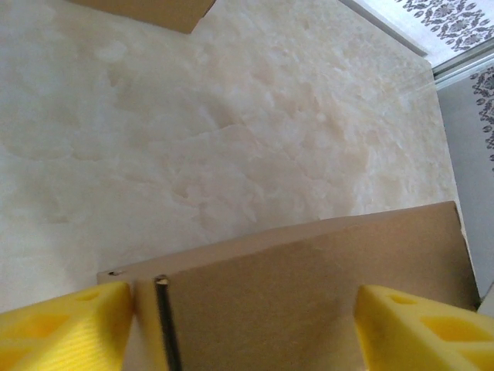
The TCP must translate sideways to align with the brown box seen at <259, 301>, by 0.4 cm to the right.
